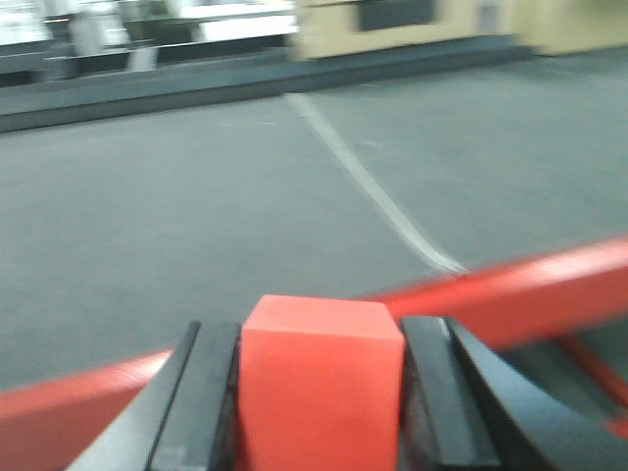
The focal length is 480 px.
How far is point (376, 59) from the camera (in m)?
1.329
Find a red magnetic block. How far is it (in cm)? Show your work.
Position in the image: (321, 360)
Edge pixels: (239, 381), (399, 391)
Size in the image = √((399 - 239)² + (391 - 381)²) = 160 px
Actual size ≈ 3.1 cm
Distance from the camera = focal length × actual size / size in the image = 480 × 3.1 / 160 = 9.3 cm
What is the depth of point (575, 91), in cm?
120.7
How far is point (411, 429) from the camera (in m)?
0.088
